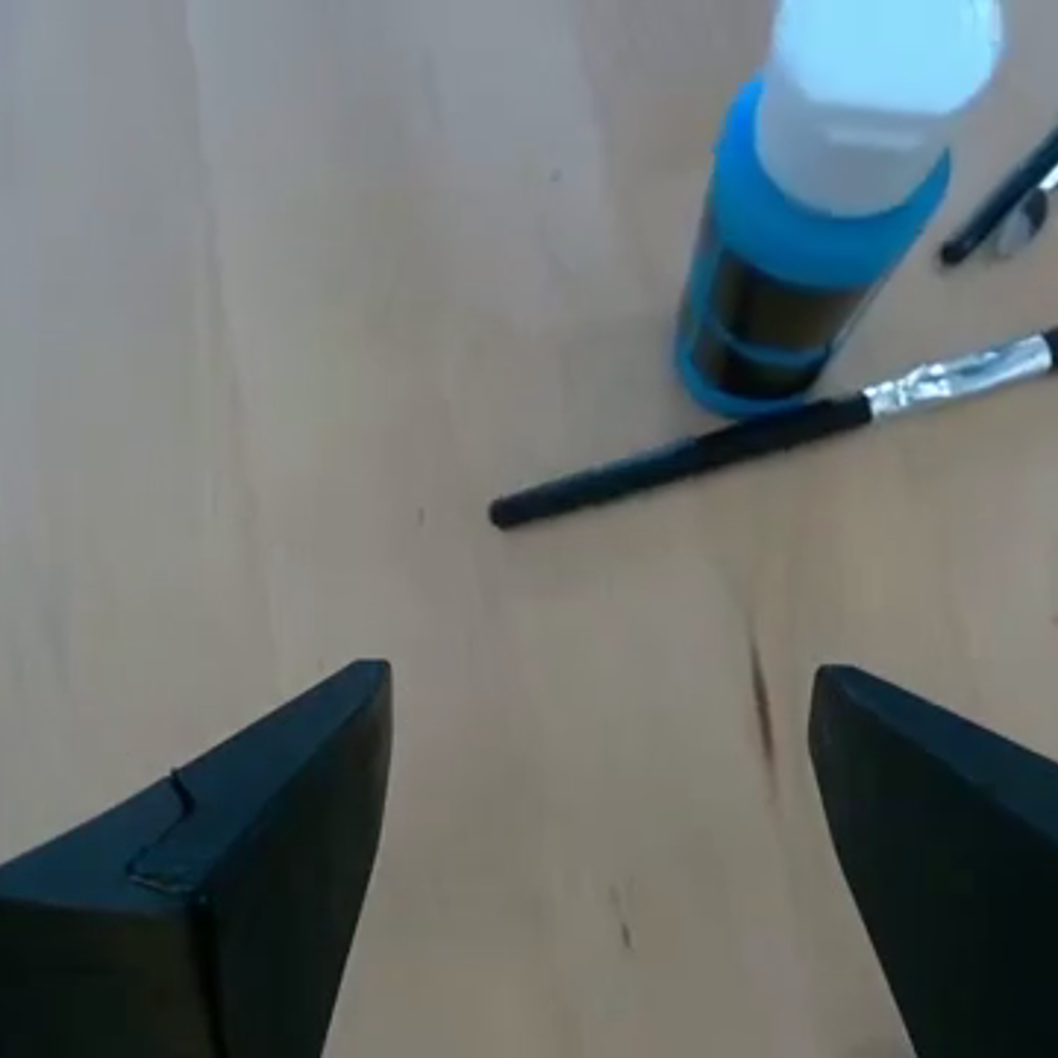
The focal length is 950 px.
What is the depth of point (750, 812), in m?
0.19
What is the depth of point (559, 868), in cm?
19.1
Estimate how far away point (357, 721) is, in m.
0.09
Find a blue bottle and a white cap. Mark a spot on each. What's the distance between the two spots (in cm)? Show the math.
Blue bottle: pixel (833, 163), depth ≈ 12.2 cm
White cap: pixel (886, 63), depth ≈ 11.4 cm
Gap in the image plane ≈ 0.9 cm
Depth gap = 12.2 - 11.4 = 0.8 cm
Total distance = √(gap in the image plane² + depth gap²) = √(0.9² + 0.8²) = 1.2 cm
